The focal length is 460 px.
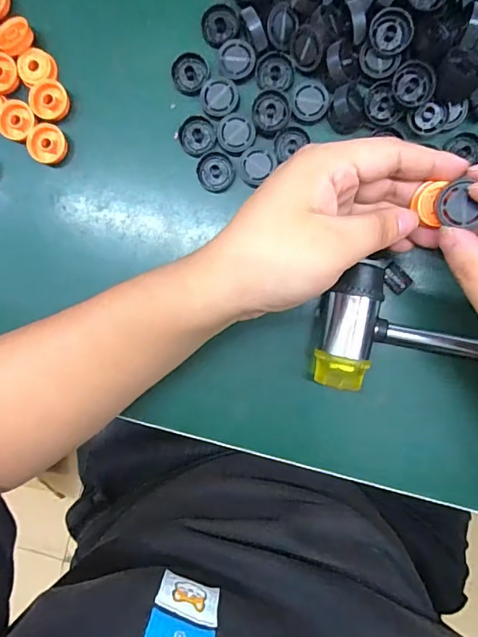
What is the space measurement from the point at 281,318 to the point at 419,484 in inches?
5.86

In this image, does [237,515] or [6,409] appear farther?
[237,515]

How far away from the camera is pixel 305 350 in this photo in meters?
0.317

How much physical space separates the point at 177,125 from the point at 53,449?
0.741 feet

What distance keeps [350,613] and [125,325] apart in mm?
229

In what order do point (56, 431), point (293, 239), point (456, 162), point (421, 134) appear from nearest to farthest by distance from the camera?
point (293, 239) < point (456, 162) < point (56, 431) < point (421, 134)

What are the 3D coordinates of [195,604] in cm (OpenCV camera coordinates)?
(-2.5, 16.3, 26.3)

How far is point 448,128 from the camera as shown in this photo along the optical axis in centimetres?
29.9

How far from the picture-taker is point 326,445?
322 mm

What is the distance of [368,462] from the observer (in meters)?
0.319

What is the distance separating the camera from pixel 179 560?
0.305 meters

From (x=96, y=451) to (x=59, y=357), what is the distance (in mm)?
209

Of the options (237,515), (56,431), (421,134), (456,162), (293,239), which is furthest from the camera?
(237,515)

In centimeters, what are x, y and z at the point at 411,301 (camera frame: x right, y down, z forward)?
(13.2, -1.3, 35.3)

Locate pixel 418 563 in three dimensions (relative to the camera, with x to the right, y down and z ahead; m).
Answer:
(0.166, 0.228, 0.428)

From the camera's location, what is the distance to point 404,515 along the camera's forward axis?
1.485ft

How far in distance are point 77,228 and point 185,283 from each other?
0.443ft

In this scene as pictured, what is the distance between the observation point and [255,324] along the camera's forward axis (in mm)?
316

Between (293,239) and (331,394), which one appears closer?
(293,239)

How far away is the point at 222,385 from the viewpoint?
12.67 inches

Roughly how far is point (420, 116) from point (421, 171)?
0.271 feet

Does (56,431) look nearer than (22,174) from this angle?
Yes

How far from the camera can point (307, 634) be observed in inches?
10.80
